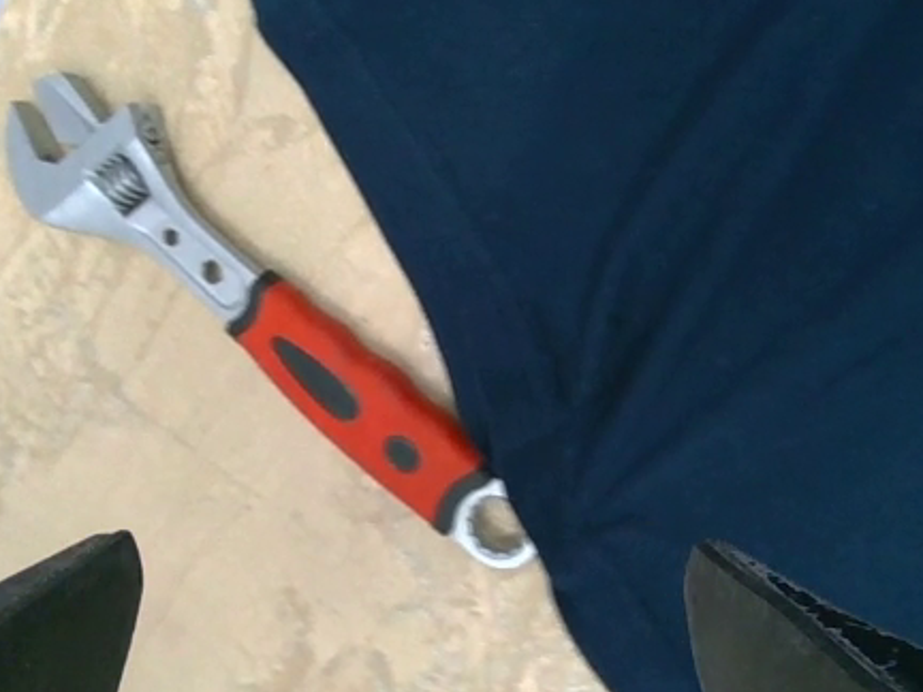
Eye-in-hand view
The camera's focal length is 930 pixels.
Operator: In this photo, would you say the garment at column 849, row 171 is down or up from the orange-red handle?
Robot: Up
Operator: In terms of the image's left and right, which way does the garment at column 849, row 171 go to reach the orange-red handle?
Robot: Left
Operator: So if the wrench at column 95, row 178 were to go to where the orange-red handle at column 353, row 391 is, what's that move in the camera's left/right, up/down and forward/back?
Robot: Right: 9.8 cm, down: 7.9 cm and back: 2.2 cm
